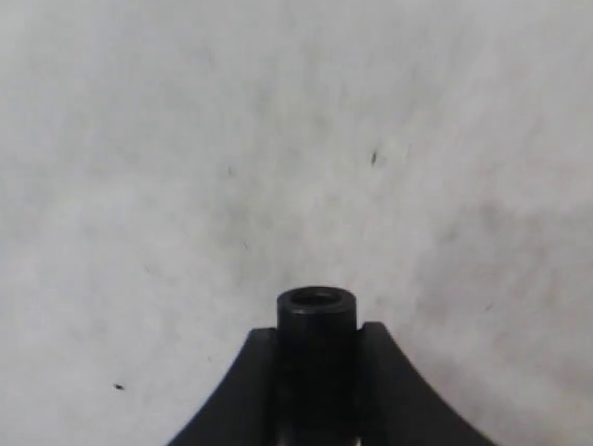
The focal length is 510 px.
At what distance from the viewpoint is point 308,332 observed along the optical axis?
10.7cm

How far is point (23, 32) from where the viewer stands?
260 mm

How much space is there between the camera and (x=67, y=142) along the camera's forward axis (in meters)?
0.255

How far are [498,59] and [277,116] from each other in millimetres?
89

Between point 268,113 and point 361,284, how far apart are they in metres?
0.081

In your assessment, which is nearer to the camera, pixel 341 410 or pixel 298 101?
pixel 341 410

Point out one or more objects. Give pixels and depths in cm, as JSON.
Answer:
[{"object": "white cloth", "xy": [288, 135], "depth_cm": 21.5}, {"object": "black sleeve", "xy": [318, 398], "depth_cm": 10.8}]

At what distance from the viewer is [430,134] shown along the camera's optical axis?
0.638ft

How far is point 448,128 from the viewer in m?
0.192

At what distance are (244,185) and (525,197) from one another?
113mm

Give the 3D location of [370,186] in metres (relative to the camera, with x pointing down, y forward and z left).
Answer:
(-0.014, 0.204, -0.030)

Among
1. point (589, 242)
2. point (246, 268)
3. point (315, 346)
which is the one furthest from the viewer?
point (246, 268)

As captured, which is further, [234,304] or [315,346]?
[234,304]

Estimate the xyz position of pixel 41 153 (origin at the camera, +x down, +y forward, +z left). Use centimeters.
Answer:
(-3.5, 26.1, 12.7)

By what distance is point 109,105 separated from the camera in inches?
9.65

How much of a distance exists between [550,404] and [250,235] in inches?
5.20

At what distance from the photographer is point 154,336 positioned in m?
0.242

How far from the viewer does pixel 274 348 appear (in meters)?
0.105
